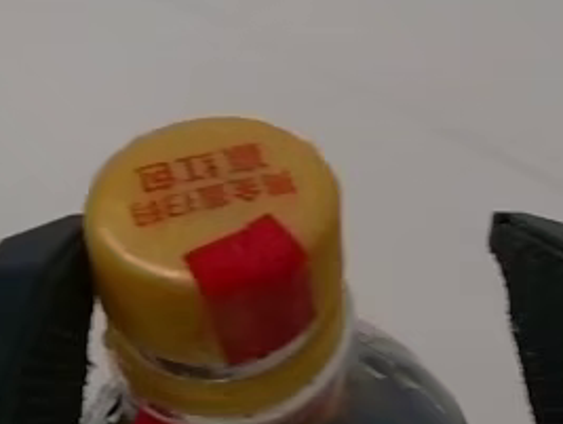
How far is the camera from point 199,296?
8.0 centimetres

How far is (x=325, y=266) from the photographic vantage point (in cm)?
8.6

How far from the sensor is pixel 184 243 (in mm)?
82

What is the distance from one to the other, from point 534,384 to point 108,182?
5.1 centimetres

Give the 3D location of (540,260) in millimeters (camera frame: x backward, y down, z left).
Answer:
(-92, 5, -28)

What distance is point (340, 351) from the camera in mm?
94

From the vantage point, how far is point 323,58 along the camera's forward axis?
0.42 metres

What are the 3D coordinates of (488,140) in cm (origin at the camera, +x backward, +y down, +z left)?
(-34.6, -3.0, -8.3)

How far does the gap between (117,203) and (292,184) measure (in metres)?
0.02

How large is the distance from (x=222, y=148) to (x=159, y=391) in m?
0.03

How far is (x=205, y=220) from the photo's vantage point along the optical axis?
84mm

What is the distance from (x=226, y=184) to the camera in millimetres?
88

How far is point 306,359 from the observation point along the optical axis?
90mm

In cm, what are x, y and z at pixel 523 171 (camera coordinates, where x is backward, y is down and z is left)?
(-32.7, -1.6, -9.2)

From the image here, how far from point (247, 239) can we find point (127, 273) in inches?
0.48

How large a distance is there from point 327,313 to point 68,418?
0.093 feet

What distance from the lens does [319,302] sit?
0.284 ft
